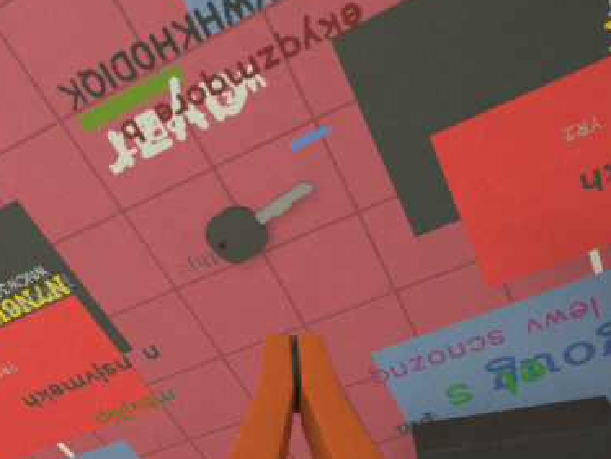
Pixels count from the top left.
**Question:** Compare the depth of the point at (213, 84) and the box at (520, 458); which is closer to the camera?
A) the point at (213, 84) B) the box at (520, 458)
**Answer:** A

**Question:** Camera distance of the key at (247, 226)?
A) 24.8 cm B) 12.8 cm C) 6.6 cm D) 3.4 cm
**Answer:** A

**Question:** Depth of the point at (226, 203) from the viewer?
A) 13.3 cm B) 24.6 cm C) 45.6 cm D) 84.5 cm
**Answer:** B

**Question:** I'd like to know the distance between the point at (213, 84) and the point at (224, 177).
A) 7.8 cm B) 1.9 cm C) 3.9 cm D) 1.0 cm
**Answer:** C

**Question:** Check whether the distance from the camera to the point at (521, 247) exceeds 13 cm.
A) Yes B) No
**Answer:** A

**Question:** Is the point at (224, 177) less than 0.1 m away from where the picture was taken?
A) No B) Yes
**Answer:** A

